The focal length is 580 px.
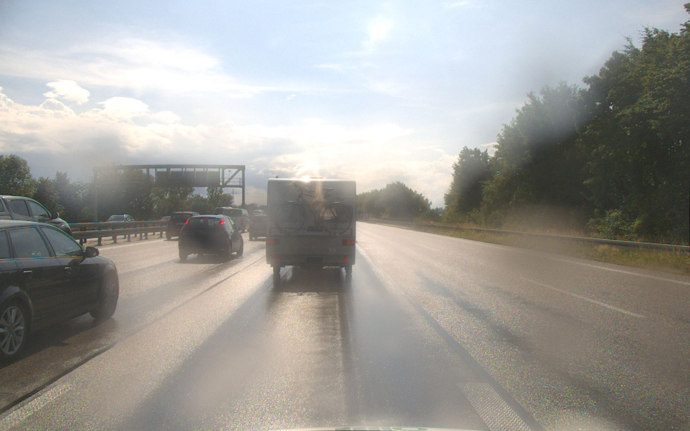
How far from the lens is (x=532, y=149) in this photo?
37212 mm

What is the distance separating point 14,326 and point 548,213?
115 ft

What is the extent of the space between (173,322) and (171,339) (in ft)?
4.12

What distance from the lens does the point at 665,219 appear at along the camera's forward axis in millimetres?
24291

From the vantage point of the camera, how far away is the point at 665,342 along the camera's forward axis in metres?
7.19

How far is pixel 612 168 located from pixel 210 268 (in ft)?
89.2

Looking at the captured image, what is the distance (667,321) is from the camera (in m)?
8.79

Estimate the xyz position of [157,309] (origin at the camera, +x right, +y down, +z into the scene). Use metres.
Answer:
(-3.14, 1.50, 9.41)

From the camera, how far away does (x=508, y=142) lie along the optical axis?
39012 mm

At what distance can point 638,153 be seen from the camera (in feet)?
91.9

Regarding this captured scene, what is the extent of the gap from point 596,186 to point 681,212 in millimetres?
9136

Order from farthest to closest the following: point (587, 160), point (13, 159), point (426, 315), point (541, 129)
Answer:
point (13, 159)
point (541, 129)
point (587, 160)
point (426, 315)

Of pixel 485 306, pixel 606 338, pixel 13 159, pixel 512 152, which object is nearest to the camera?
pixel 606 338

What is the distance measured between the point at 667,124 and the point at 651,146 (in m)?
2.90

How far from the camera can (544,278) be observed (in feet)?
49.3

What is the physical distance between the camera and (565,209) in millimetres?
35563

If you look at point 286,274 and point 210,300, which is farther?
point 286,274

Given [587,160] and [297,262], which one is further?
[587,160]

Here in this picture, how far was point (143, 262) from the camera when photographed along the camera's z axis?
18.8 meters

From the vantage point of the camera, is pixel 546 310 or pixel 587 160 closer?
pixel 546 310

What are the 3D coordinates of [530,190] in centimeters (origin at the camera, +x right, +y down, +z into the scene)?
(1286, -148, 4138)

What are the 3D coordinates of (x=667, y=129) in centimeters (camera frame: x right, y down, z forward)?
(1245, -308, 2279)

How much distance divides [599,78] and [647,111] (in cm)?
418
